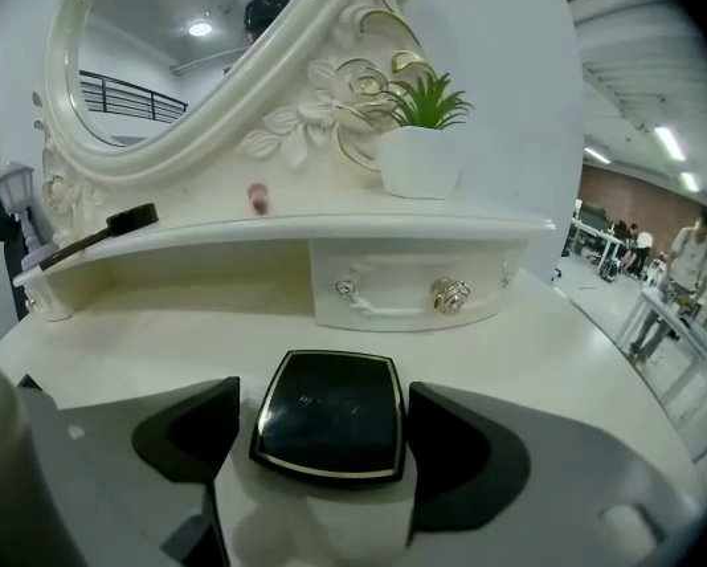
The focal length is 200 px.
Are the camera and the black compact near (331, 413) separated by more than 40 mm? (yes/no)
yes
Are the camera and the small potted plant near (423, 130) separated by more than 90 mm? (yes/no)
yes
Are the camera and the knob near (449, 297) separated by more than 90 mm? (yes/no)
yes
